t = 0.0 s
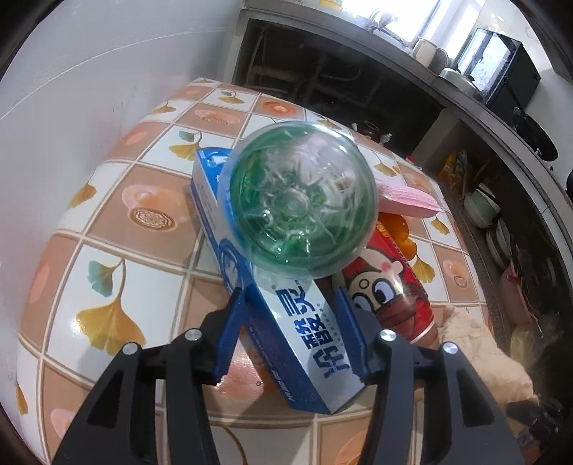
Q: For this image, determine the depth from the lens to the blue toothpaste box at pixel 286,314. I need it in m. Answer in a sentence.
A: In this image, the depth of the blue toothpaste box at pixel 286,314 is roughly 0.111 m.
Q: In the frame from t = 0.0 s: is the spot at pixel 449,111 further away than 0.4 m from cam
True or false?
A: true
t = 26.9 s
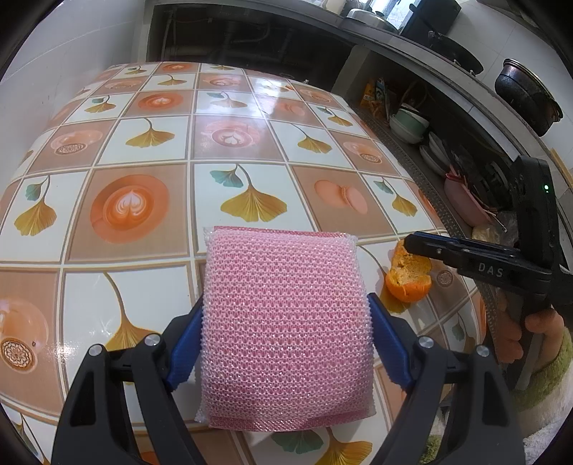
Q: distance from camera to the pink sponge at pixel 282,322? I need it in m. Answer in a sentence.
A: The pink sponge at pixel 282,322 appears at a camera distance of 0.088 m.
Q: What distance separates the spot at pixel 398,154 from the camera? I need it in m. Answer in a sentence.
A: The camera sees the spot at pixel 398,154 at a depth of 0.718 m.
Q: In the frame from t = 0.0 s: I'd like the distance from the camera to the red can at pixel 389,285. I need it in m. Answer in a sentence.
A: Measured from the camera, the red can at pixel 389,285 is 0.122 m away.
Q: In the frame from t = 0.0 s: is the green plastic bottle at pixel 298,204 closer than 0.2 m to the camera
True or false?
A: true
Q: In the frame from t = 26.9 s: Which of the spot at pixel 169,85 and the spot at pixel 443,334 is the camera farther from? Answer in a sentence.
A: Seen from the camera, of the spot at pixel 169,85 and the spot at pixel 443,334 the further one is the spot at pixel 169,85.
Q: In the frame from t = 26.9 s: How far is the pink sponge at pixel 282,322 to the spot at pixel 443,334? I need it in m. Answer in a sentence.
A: The real-world distance between the pink sponge at pixel 282,322 and the spot at pixel 443,334 is approximately 0.173 m.
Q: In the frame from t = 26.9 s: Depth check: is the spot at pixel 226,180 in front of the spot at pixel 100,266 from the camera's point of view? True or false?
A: false
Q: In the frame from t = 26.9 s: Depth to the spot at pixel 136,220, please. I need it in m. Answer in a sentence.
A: From where the picture was taken, the spot at pixel 136,220 is about 0.127 m away.
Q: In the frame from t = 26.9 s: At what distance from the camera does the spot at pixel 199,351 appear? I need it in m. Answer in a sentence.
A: The range from the camera to the spot at pixel 199,351 is 0.079 m.
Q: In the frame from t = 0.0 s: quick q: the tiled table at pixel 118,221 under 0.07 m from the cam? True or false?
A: false
